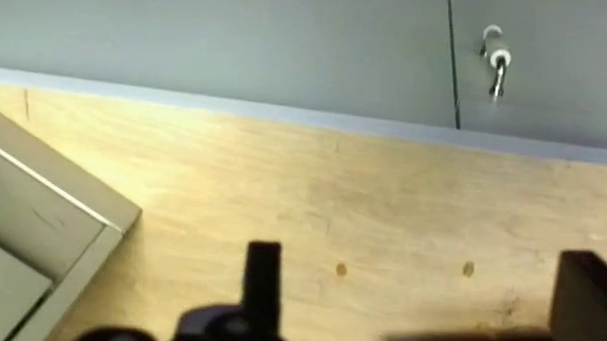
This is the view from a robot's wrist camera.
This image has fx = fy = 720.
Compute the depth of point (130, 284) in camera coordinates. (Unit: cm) 61.5 centimetres
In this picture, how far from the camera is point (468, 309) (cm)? 57.7 centimetres
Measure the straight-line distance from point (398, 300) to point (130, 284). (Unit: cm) 23.2 centimetres
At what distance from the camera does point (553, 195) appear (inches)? 21.1 inches
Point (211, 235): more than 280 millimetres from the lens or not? Yes
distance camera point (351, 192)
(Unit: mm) 558 millimetres
